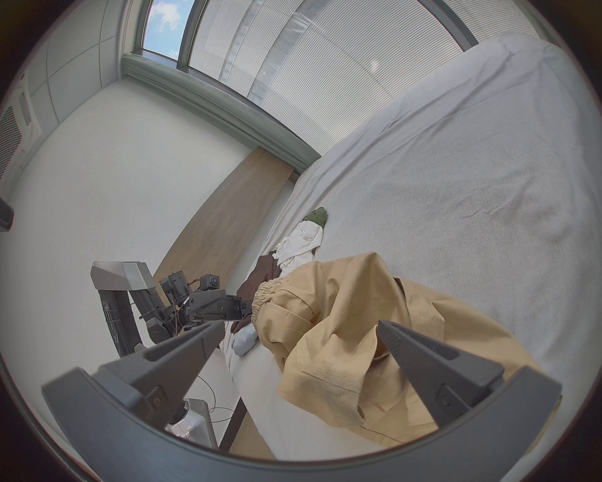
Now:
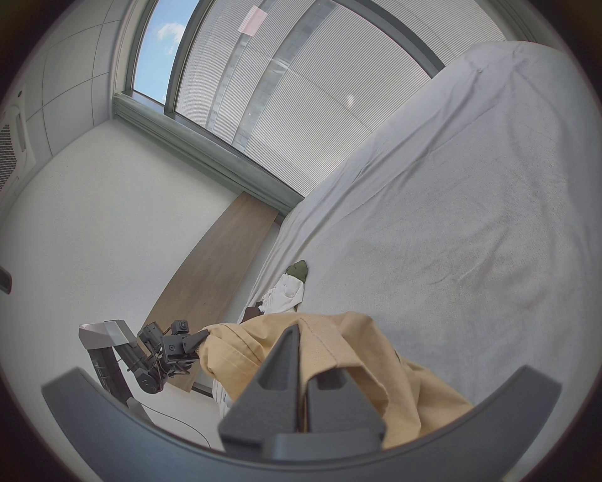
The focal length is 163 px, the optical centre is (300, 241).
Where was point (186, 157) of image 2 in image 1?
[200, 110]
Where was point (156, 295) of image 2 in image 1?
[167, 246]
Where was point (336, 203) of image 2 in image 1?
[359, 154]
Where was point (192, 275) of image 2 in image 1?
[204, 227]
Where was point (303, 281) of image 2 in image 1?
[322, 226]
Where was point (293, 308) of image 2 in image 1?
[311, 251]
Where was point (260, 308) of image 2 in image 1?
[273, 256]
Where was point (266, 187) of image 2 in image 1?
[283, 142]
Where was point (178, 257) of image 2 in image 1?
[191, 208]
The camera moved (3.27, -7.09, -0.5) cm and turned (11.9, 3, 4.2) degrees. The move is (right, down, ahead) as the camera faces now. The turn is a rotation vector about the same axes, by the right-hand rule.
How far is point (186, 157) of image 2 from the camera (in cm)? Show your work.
Same point in image 1: (200, 110)
Lens distortion: too large to triangulate
Depth ≈ 121.3 cm
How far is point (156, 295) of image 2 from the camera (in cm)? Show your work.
Same point in image 1: (167, 246)
Lens distortion: too large to triangulate
Depth ≈ 75.2 cm
